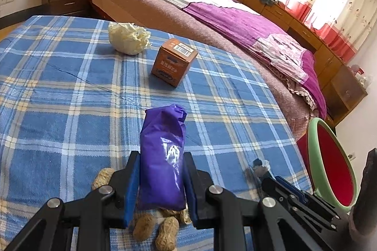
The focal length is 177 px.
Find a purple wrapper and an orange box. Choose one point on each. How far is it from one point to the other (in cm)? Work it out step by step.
Purple wrapper: at (162, 165), depth ≈ 10.4 cm
Orange box: at (173, 61), depth ≈ 22.5 cm
Offset across the image ≈ 9.9 cm
Depth offset = 22.5 - 10.4 = 12.1 cm
Distance = sqrt(offset across the image^2 + depth offset^2) = sqrt(9.9^2 + 12.1^2) = 15.6 cm
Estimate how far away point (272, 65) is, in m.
0.654
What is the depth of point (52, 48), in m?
0.229
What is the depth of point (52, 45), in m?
0.232
